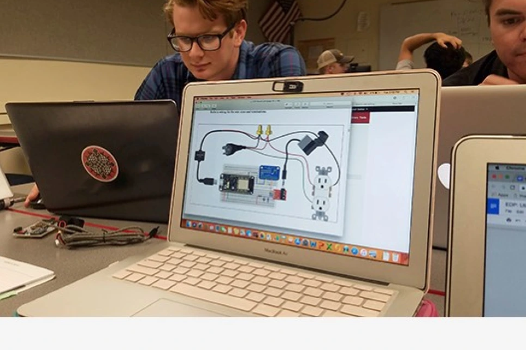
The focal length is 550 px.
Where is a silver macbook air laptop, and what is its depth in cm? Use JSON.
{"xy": [285, 206], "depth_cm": 59.7}
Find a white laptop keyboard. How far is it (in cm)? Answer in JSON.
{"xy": [255, 284], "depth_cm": 55.3}
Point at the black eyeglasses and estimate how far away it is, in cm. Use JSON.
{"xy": [200, 40], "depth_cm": 101.3}
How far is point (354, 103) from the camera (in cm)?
57.3
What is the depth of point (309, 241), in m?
0.577
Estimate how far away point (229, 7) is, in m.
1.002
